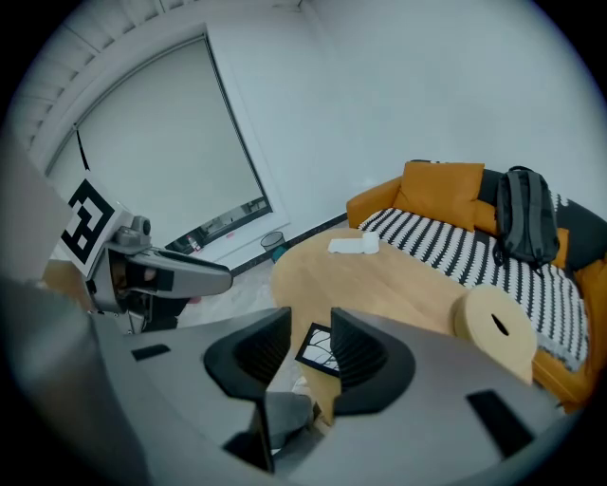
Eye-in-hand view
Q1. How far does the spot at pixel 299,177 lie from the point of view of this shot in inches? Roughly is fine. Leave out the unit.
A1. 51

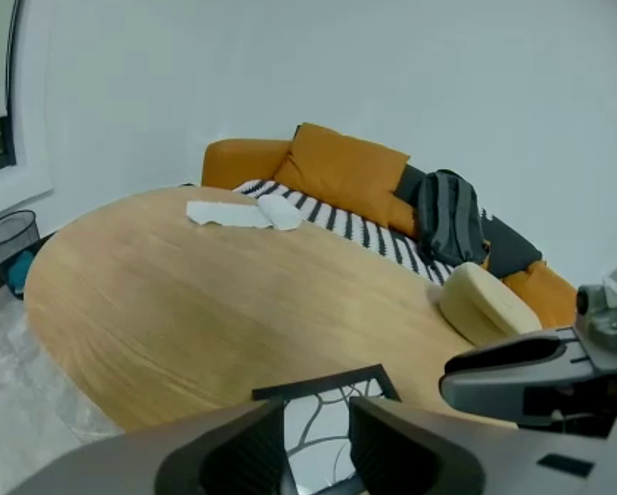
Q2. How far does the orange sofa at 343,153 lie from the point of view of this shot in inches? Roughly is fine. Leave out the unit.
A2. 37

